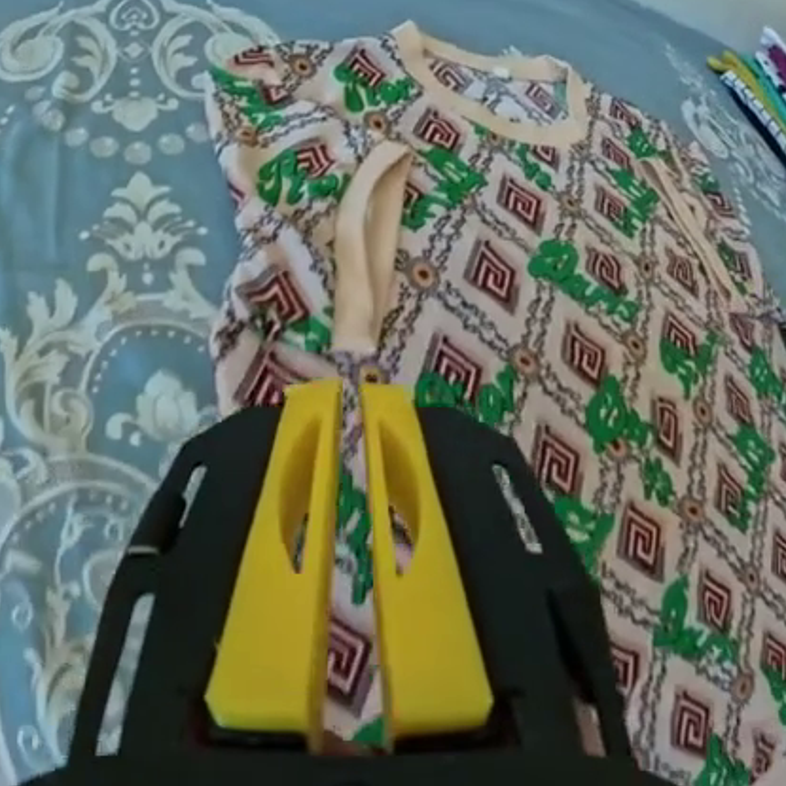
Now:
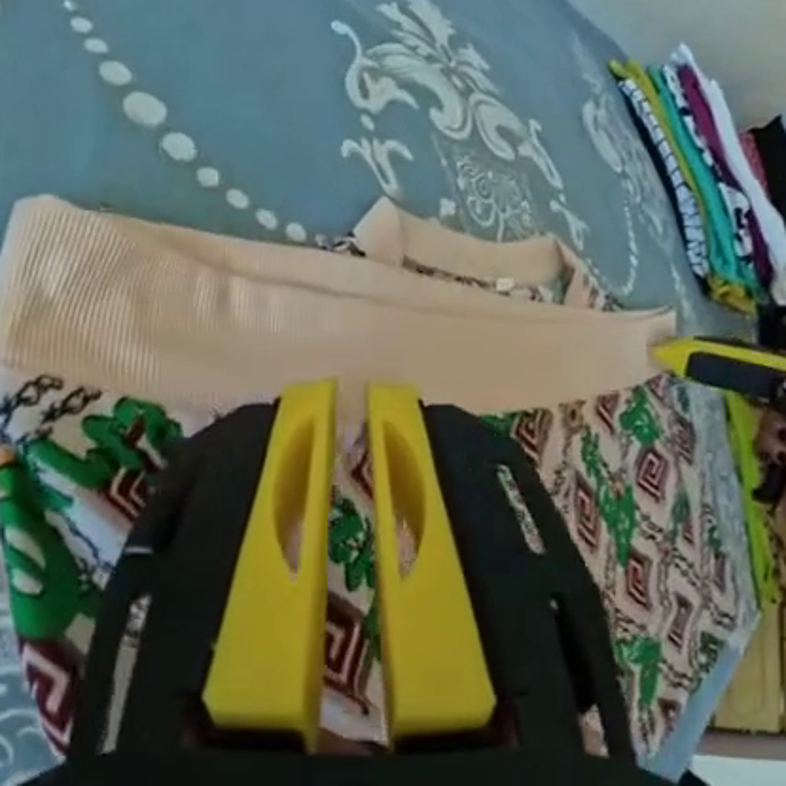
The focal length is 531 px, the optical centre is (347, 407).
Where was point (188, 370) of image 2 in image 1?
[380, 308]
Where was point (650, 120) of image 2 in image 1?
[755, 104]
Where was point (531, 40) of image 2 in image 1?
[622, 61]
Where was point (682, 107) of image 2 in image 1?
[779, 85]
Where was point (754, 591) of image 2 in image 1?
out of view
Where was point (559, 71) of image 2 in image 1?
[654, 81]
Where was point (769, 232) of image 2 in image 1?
out of view
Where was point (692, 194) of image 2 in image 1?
out of view
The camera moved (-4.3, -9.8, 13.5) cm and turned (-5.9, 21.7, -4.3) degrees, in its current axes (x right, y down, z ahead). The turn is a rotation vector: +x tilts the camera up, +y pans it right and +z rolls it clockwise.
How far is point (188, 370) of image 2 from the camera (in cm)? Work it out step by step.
Same point in image 1: (380, 308)
Lens distortion: small
Corrected for the turn = (380, 308) rotated by (5.9, -21.7, 4.3) degrees = (182, 238)
Parallax in y = 238 - 370 = -132 px
Pixels from centre = 238 - 407 = -169 px
Depth = (focal length × move down - pixels from centre × move ahead) / parallax = (531 × (-9.8) - (-169) × 13.5) / (-132) = (-5203.8 - (-2281.5)) / (-132) = -2922.3 / (-132) = 22.1 cm
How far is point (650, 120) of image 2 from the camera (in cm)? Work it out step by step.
Same point in image 1: (755, 104)
Lens distortion: too large to triangulate
Depth ≈ 80.3 cm
